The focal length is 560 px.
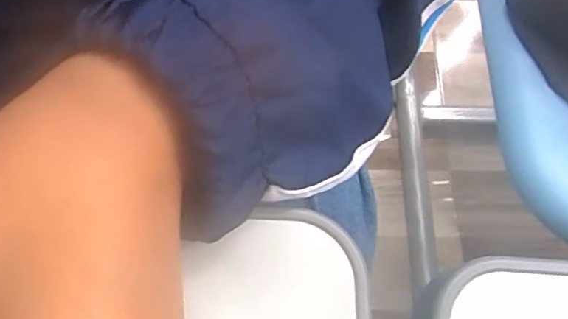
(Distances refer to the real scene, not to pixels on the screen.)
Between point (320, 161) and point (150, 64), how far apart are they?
0.07m

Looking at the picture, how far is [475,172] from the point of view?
0.84 meters

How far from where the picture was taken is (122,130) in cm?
12.9

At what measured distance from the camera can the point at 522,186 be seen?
0.50 meters

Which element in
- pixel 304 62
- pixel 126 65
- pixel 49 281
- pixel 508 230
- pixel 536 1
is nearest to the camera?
pixel 49 281

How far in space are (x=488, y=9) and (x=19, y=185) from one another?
0.54 meters

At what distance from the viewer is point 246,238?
173mm

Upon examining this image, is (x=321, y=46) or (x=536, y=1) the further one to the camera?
(x=536, y=1)

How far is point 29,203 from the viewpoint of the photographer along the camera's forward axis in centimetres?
11.1

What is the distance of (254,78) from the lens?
15.6cm

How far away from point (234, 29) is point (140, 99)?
3.6cm

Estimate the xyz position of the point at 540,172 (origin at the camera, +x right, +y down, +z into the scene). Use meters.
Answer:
(0.209, 0.010, 0.486)

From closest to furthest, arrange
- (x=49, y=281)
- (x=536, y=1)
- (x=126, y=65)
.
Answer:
(x=49, y=281)
(x=126, y=65)
(x=536, y=1)

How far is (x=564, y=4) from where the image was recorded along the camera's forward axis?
49.6 centimetres

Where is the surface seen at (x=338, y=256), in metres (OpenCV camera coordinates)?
(0.016, 0.030, 0.177)

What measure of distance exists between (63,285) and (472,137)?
2.688ft

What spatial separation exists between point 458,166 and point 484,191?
5.4 centimetres

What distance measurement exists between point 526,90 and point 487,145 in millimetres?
344

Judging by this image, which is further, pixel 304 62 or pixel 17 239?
pixel 304 62

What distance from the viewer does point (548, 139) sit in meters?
0.49

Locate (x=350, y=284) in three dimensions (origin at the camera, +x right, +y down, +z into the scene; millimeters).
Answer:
(19, 37, 173)

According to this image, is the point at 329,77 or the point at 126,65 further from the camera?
the point at 329,77

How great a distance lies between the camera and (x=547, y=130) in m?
0.49
